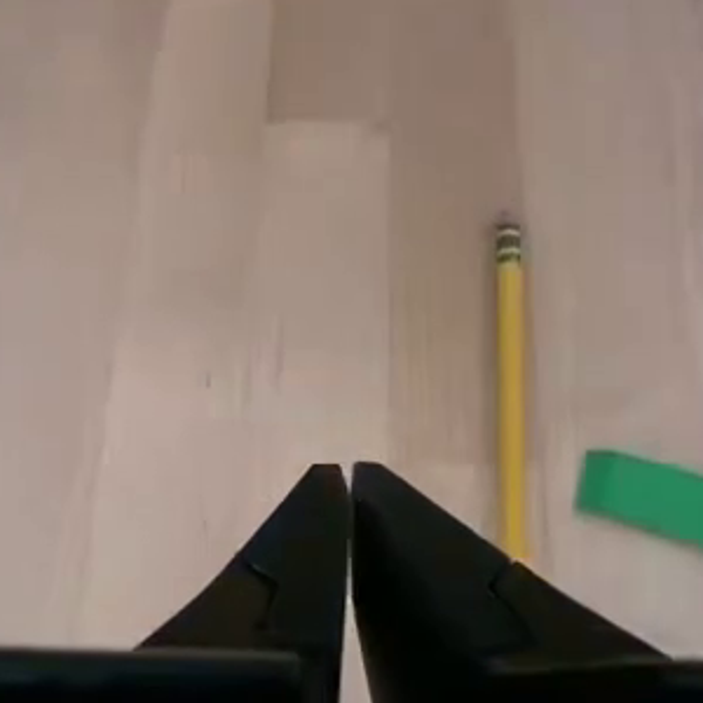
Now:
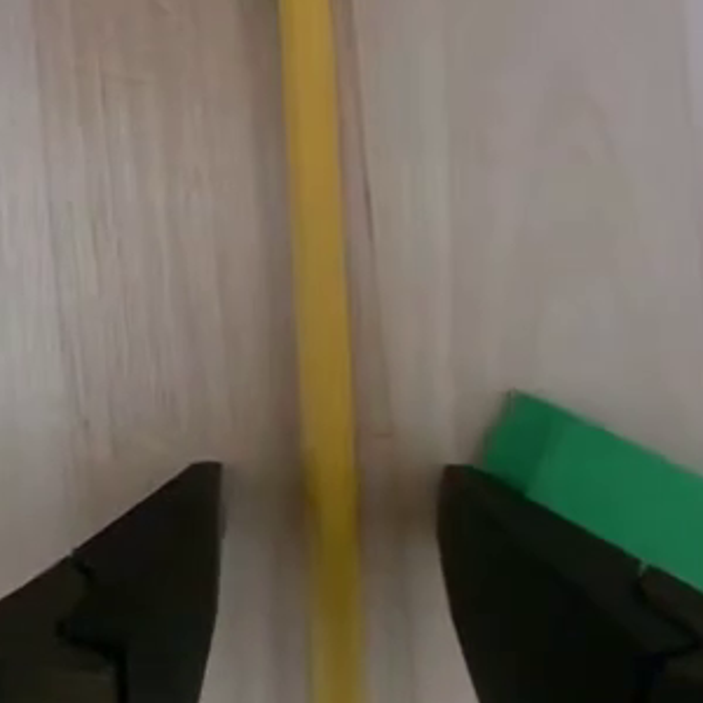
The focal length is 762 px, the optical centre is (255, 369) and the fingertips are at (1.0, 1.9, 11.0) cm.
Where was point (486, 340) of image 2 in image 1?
[580, 428]
